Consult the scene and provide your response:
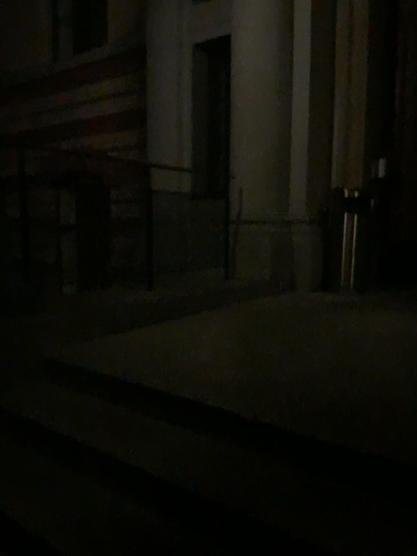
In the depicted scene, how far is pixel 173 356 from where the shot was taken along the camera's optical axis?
246 cm

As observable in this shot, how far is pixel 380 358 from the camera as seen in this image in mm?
2434

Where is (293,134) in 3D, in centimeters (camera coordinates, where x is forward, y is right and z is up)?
(477, 87, 140)

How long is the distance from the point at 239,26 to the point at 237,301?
8.87ft

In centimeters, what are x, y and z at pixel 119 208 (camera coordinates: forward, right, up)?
(351, -66, 47)

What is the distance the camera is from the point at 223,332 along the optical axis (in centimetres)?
298

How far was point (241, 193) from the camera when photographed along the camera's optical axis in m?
4.72

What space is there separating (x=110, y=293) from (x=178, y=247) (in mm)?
1022

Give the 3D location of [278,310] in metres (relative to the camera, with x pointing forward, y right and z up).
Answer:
(3.64, 0.55, -0.30)

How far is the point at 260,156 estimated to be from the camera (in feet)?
15.5

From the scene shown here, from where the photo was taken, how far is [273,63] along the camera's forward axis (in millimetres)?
4664

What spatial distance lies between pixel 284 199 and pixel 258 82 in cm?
118

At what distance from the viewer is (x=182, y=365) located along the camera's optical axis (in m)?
2.29

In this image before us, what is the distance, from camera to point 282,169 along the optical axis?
486cm

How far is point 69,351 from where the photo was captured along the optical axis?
2.55 meters
